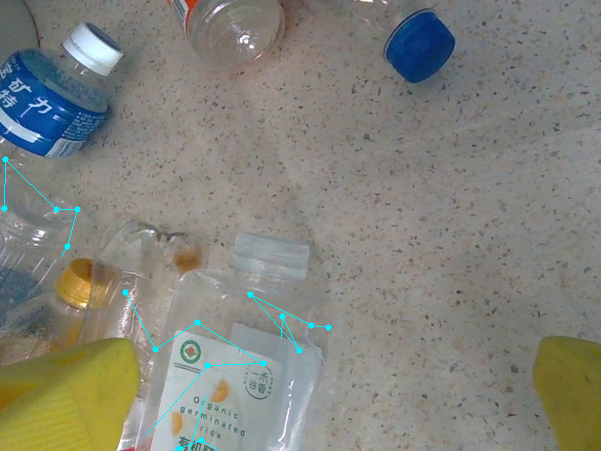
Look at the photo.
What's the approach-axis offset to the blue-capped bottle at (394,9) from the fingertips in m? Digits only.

0.150

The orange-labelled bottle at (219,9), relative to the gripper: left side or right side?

left

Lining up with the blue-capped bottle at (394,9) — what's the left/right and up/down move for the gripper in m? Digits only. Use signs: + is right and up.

(0.030, 0.073)

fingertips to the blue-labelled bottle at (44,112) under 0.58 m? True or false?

true

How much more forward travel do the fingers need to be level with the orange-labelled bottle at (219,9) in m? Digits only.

0.171

